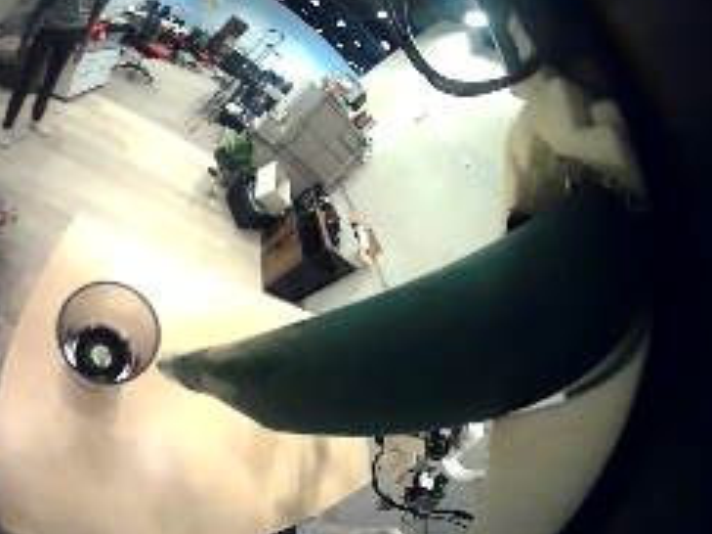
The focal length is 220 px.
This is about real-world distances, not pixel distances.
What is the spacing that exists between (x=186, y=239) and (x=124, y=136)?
1223mm

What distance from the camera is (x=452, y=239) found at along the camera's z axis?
158.3 centimetres

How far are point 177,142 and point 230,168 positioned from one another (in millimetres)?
858

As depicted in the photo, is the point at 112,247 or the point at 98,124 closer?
the point at 112,247

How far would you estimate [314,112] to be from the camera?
1.718m

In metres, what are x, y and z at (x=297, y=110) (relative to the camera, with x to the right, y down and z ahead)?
(-0.425, -1.502, 1.792)

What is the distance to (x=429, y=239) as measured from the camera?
5.478 feet

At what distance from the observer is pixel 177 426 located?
27.2cm

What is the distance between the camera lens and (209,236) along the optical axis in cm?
145.0

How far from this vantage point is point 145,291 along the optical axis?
1.086ft

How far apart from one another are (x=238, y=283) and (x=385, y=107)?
8.955 ft

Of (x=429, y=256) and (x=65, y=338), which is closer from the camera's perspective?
(x=65, y=338)

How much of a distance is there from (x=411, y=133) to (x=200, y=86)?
414.3 centimetres

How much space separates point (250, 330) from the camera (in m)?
0.582

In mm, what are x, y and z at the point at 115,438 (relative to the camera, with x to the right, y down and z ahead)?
(-372, 319, 151)

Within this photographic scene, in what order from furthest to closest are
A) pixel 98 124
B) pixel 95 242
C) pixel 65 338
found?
pixel 98 124, pixel 95 242, pixel 65 338

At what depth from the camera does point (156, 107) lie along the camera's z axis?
1491 millimetres

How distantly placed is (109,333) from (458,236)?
179.0cm

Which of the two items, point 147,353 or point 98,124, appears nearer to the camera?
point 147,353

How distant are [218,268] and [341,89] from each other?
1.896 metres

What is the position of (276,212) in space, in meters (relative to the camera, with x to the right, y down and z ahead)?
(-0.694, -0.510, 1.896)

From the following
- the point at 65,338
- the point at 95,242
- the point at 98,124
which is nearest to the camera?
the point at 65,338

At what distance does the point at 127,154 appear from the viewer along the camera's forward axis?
96.8 cm
